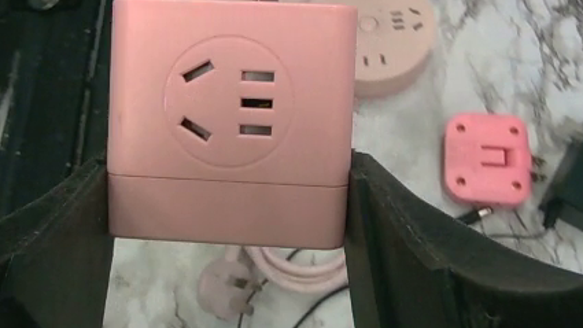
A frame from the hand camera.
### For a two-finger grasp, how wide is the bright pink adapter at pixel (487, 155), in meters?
0.058 meters

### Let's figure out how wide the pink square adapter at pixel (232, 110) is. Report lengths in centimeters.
5.7 centimeters

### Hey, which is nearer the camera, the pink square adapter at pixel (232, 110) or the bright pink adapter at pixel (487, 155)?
the pink square adapter

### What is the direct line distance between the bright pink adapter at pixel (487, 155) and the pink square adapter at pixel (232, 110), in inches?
11.8 inches

